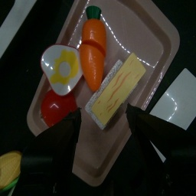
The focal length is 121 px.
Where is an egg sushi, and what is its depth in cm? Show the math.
Pixel: (116, 90)
Edges: (103, 81), (126, 97)
Size in pixels = √((126 - 103)² + (97 - 81)²) = 28 px
True size ≈ 3.4 cm
Depth = focal length · true size / size in pixels = 121 · 3.4 / 28 = 14.7 cm
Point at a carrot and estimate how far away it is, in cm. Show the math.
Pixel: (93, 50)
Edges: (79, 49), (105, 49)
Size in pixels = 105 - 79 = 26 px
True size ≈ 3.4 cm
Depth = focal length · true size / size in pixels = 121 · 3.4 / 26 = 15.8 cm
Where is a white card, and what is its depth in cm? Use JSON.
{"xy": [180, 96], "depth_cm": 17.8}
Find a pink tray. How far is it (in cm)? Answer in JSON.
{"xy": [165, 38], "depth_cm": 16.8}
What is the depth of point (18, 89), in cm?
20.1
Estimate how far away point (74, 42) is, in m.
0.183
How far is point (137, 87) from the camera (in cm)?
18.0
